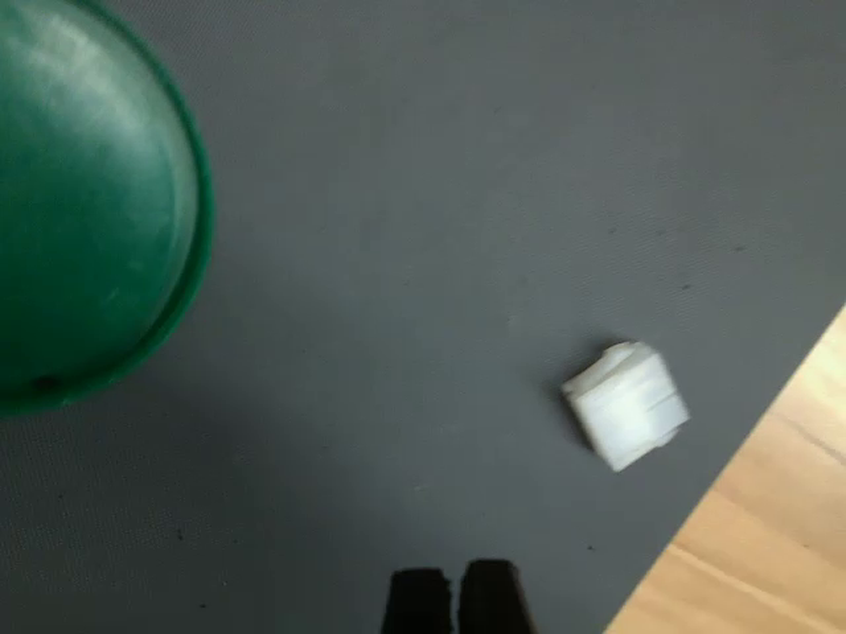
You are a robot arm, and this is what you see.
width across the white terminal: 2.7 cm
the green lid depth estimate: 16.7 cm
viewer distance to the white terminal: 20.7 cm
